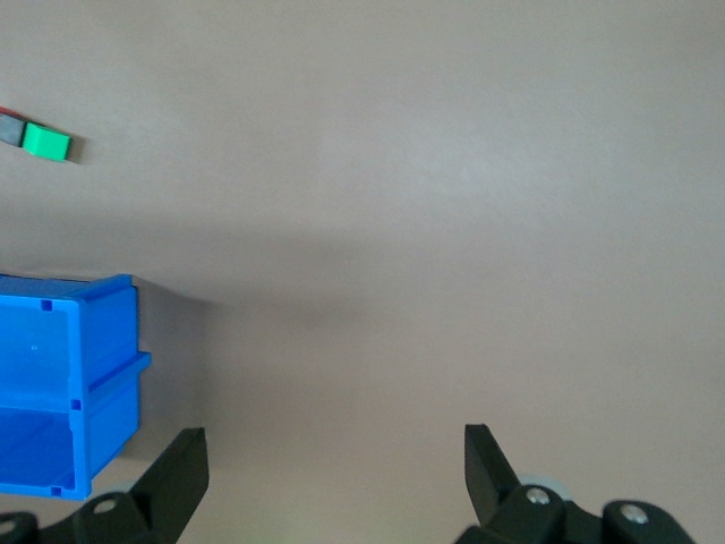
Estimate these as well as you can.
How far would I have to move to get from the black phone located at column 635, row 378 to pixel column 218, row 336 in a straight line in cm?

not in this picture

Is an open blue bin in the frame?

yes

